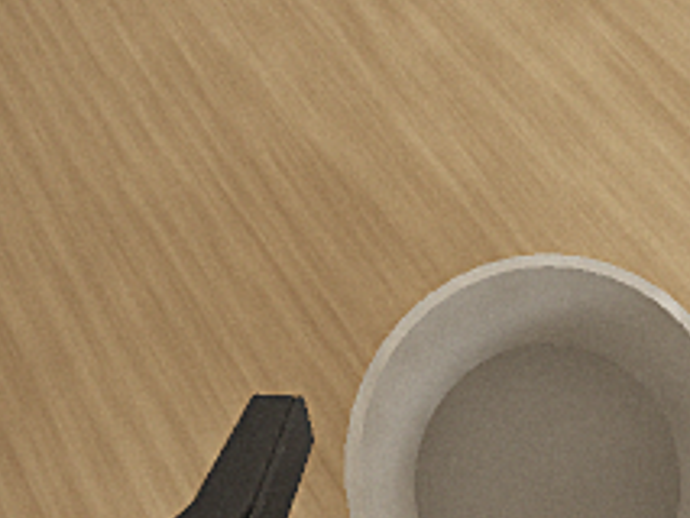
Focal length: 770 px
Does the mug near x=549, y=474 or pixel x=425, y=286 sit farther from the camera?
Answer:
pixel x=425, y=286
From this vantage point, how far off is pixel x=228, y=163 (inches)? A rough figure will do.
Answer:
12
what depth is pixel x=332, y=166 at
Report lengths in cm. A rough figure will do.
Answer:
29
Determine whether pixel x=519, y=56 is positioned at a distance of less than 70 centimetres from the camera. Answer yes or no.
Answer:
yes
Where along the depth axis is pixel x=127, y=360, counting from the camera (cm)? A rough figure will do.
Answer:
28
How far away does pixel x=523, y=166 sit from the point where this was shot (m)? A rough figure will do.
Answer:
0.27
